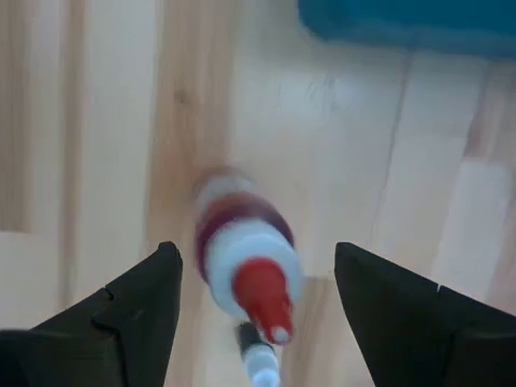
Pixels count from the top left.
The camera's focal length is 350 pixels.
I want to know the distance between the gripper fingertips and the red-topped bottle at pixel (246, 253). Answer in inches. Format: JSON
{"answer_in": 0.6}
